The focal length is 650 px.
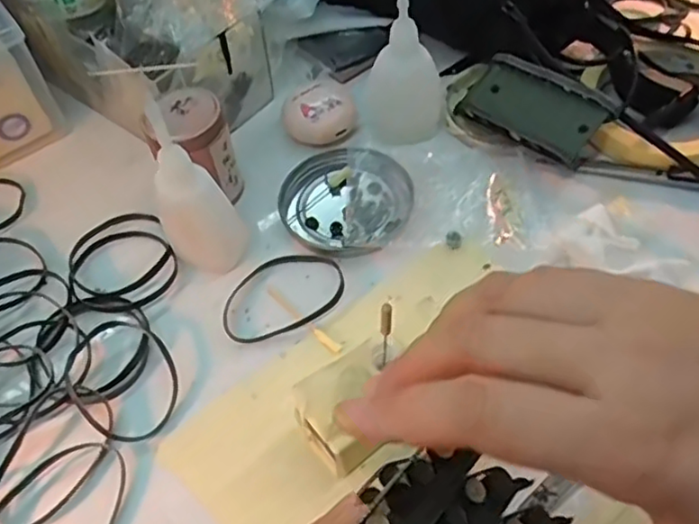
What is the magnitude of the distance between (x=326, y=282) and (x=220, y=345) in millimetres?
67

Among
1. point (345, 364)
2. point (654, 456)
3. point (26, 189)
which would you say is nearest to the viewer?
point (654, 456)

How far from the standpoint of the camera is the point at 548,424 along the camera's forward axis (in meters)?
0.164

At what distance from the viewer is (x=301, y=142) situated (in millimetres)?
419

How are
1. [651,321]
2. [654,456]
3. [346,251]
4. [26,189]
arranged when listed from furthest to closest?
[26,189] > [346,251] > [651,321] > [654,456]

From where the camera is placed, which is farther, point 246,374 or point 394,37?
point 394,37

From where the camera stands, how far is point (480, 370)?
17.9 cm

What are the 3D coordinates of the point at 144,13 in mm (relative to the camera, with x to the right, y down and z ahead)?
(-126, -153, 400)

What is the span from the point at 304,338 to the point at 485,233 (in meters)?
0.116

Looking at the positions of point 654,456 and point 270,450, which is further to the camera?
point 270,450

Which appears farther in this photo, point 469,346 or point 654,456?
point 469,346

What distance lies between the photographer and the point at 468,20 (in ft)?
1.417

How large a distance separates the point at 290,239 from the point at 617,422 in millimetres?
245

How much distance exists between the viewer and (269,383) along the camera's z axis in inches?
13.02

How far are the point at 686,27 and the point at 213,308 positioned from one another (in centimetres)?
37.6

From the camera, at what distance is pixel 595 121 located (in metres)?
0.369

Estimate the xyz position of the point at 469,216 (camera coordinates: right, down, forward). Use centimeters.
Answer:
(6.9, -2.6, 37.0)

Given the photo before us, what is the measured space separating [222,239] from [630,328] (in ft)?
0.771

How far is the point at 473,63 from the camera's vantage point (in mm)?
458

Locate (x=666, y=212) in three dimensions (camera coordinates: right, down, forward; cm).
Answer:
(18.3, -2.9, 37.4)

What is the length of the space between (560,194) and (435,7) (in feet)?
0.536

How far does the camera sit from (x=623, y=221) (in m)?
0.370

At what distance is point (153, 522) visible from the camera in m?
0.297
